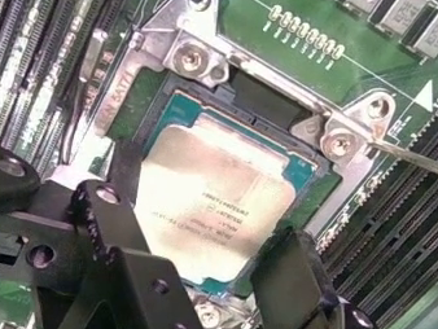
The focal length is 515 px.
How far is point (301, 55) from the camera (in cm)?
13.4
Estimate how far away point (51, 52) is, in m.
0.13
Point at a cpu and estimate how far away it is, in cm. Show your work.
Location: (216, 195)
Endpoints: (142, 162), (270, 232)
Span in pixels = √((270 - 142)² + (232 - 162)²) = 146 px
Physical span ≈ 4.4 cm
Depth = focal length × physical span / span in pixels = 515 × 4.4 / 146 = 15.5 cm
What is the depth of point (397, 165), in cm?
15.0
